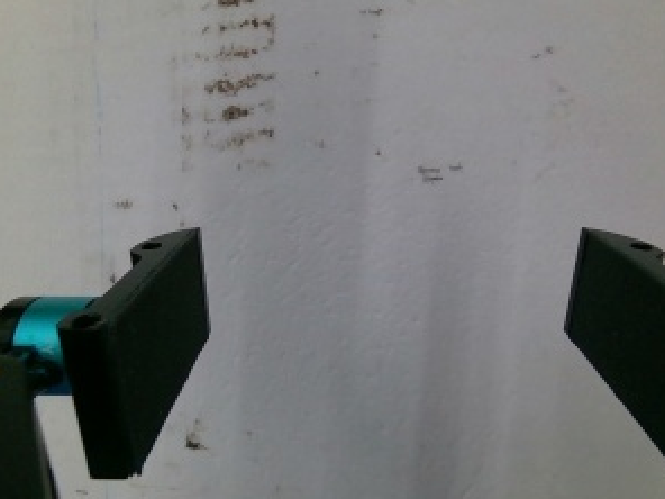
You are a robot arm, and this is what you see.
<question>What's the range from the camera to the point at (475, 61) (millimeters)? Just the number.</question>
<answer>175</answer>
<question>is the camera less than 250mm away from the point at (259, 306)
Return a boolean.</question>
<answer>True</answer>
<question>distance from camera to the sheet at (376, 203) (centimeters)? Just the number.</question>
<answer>18.4</answer>
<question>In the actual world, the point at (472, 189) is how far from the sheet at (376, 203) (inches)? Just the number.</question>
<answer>1.4</answer>
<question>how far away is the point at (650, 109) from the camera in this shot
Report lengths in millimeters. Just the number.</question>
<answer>164</answer>
